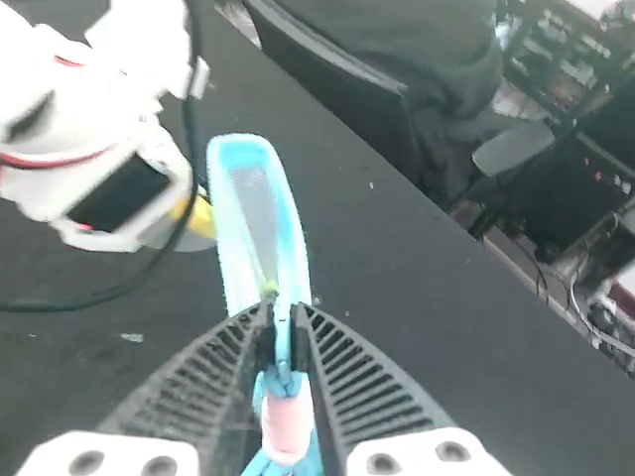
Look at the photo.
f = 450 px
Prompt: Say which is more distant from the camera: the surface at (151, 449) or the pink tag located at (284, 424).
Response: the pink tag located at (284, 424)

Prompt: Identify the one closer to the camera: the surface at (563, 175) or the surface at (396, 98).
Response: the surface at (396, 98)

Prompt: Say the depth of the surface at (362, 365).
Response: approx. 4.1in

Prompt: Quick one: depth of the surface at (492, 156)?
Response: approx. 30.1in

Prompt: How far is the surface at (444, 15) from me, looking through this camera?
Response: approx. 25.0in

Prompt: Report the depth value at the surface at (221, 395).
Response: approx. 3.7in

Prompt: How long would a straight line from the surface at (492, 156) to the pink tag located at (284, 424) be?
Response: approx. 28.3in

